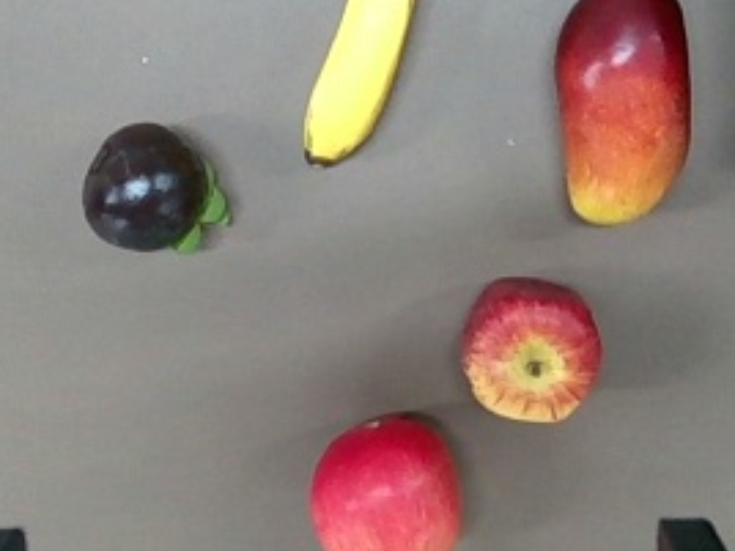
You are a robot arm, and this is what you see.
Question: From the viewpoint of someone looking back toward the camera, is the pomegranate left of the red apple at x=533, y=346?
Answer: no

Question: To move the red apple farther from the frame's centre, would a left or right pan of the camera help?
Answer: left

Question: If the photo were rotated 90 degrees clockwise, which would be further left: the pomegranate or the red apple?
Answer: the pomegranate

